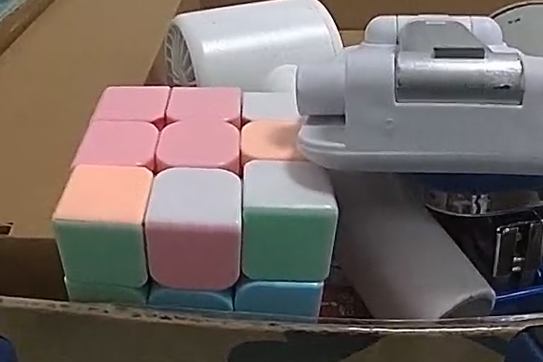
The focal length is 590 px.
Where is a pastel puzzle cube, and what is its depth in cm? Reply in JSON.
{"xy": [196, 200], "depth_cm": 11.7}
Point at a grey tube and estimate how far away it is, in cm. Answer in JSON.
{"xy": [409, 251], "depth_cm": 14.0}
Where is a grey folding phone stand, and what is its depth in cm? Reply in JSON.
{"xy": [449, 109], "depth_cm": 10.5}
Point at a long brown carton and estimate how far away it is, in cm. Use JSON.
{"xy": [30, 138], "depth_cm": 18.6}
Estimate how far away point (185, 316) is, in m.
0.120
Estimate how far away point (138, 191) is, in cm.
11.9
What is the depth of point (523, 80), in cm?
10.2
